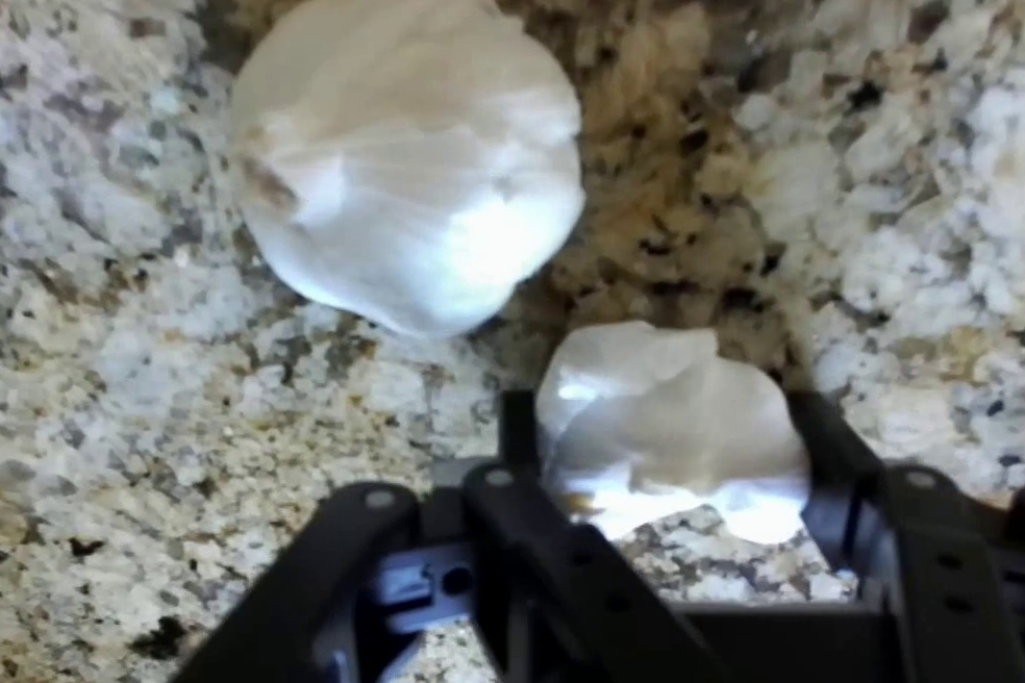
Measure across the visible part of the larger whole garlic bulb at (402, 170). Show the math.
Real size ≈ 5.3 cm
Opposite edges: (236, 170), (580, 170)
Apparent size = 580 - 236 = 344 px
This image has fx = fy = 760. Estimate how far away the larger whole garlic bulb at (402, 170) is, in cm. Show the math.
Distance = focal length × real size / apparent size = 760 × 5.3 / 344 = 11.7 cm
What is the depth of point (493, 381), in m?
0.171
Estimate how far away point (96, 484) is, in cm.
19.2
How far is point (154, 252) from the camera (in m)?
0.165
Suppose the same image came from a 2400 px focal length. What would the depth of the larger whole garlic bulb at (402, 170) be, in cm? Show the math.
Distance = focal length × real size / apparent size = 2400 × 5.3 / 344 = 37.0 cm
